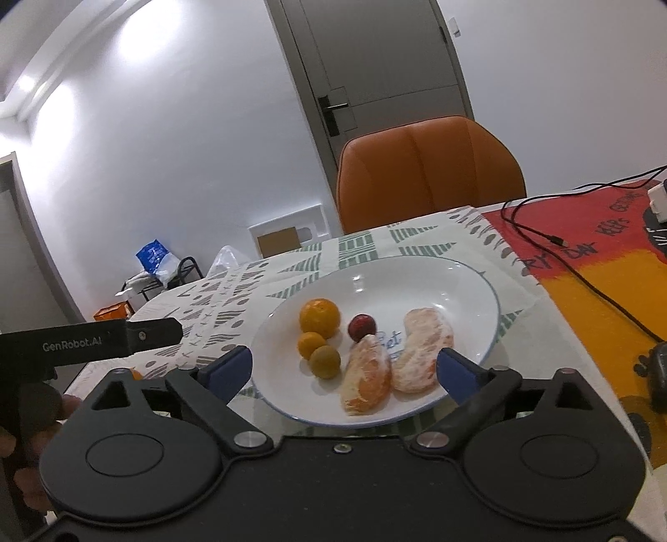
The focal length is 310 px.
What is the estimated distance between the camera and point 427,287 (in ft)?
0.957

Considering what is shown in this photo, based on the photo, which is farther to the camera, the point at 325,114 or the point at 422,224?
the point at 325,114

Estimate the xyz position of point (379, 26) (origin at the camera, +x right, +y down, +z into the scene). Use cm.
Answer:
(19.6, -133.3, 126.6)

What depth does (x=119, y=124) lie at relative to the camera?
1.493 m

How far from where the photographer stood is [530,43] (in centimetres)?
67.6

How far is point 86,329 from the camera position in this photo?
0.125 metres

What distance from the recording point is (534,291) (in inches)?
9.37

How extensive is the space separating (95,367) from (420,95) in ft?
5.732

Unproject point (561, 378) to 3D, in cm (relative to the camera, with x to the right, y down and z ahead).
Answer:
(6.5, 3.1, 7.2)

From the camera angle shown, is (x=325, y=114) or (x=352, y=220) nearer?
(x=352, y=220)

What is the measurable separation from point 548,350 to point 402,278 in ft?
0.531

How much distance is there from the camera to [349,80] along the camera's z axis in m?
1.419

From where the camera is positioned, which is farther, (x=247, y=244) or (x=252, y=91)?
(x=247, y=244)

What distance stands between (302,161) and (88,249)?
6.317 ft

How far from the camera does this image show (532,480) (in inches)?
1.53

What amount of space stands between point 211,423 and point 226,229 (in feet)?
6.298

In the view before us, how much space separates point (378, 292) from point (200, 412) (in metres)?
0.264

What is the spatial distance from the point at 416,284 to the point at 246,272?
34.5 cm

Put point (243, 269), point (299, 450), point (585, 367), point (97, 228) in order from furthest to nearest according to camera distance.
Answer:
1. point (97, 228)
2. point (243, 269)
3. point (585, 367)
4. point (299, 450)

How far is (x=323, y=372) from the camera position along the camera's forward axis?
0.239 m

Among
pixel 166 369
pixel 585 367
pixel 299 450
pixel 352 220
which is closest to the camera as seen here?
pixel 299 450

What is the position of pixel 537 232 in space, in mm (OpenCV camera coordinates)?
(249, -55, 339)

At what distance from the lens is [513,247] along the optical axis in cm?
35.4
